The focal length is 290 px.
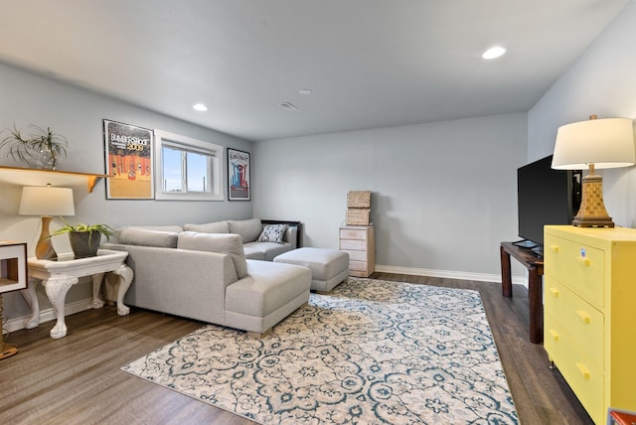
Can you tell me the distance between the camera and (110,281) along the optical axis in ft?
10.2

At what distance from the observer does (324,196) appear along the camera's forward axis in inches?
203

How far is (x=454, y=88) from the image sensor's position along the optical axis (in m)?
3.09

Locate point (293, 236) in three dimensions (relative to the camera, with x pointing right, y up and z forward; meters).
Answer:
(-0.44, -0.44, 5.14)

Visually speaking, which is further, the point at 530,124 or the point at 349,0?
the point at 530,124

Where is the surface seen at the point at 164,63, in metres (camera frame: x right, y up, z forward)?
(-1.34, 1.30, 2.50)

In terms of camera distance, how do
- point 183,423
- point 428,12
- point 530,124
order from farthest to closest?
point 530,124 > point 428,12 > point 183,423

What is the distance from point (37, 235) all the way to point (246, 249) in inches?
85.5

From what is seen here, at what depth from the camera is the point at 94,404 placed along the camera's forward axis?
5.31 ft

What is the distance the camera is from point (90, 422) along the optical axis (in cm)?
149

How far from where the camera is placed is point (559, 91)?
2.78 metres

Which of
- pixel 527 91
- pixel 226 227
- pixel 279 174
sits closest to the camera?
pixel 527 91

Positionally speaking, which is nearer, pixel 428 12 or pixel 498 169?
pixel 428 12

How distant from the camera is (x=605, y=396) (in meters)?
1.25

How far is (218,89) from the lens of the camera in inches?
122

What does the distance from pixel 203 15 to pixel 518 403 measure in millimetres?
3025

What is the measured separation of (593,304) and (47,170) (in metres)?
4.06

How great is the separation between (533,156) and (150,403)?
4.50m

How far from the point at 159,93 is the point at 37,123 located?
1.12 meters

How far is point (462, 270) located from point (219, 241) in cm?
352

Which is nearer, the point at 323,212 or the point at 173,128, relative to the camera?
the point at 173,128

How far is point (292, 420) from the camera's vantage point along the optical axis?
1498mm

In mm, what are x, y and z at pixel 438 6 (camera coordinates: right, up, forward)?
(751, 1282, 1786)
